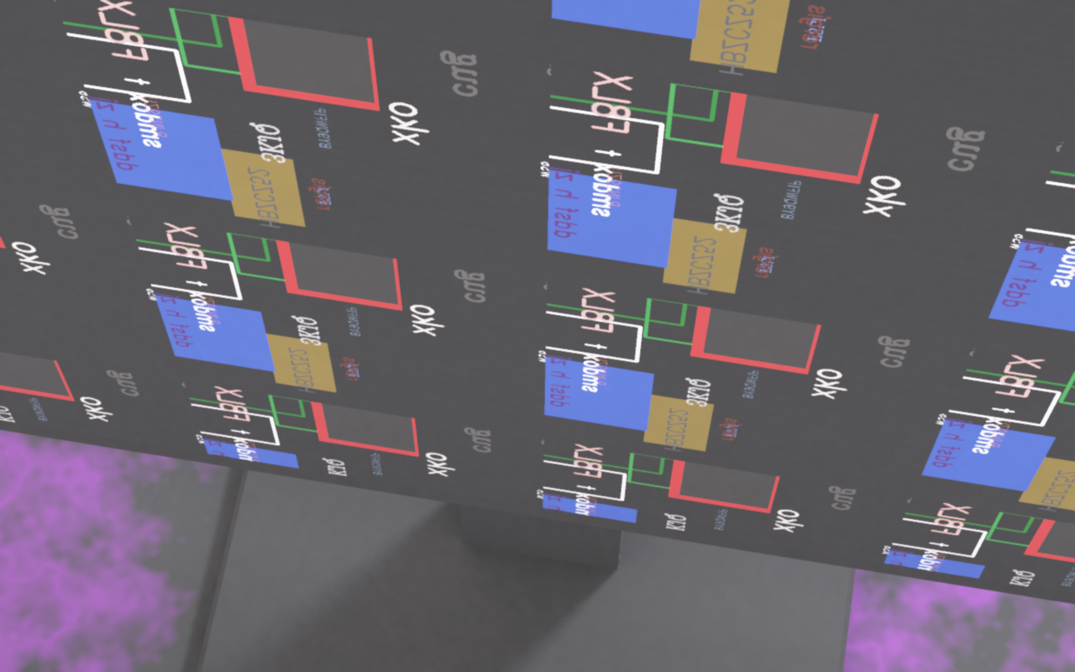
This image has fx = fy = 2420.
Tell me the distance from the camera to the surface at (81,247). Answer in meters.
Answer: 0.647
how far the surface at (133,165) from the surface at (81,247)
Answer in meters.
Answer: 0.058
Which one is less deep in the scene, the surface at (318,386) or the surface at (835,275)?
Answer: surface at (835,275)
How far is the surface at (133,165) from where the picture was taken? Answer in meters.
Answer: 0.596
